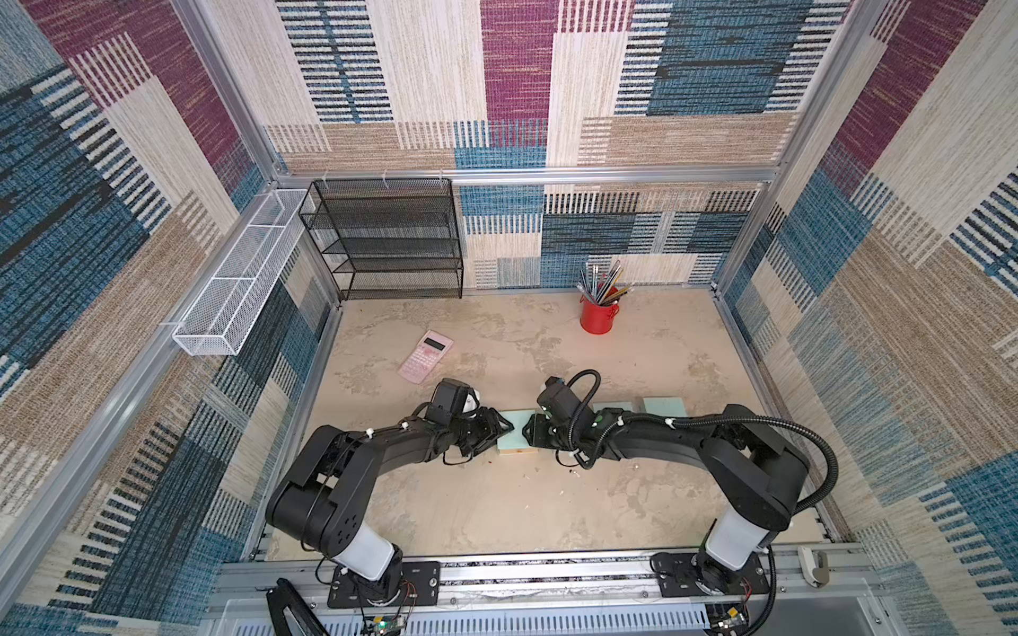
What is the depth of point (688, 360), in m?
1.067
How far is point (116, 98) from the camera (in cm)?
57.8
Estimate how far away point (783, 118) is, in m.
0.880
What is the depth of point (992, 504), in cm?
56.4
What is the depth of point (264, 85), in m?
0.806
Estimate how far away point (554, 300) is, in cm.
120.1
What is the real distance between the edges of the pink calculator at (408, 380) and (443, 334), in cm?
15.6
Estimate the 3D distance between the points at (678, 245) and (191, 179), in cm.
113.9
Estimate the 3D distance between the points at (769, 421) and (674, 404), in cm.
51.1
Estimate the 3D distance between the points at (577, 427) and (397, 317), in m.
0.687
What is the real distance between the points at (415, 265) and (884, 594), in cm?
126.3
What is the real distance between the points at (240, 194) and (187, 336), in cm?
35.8
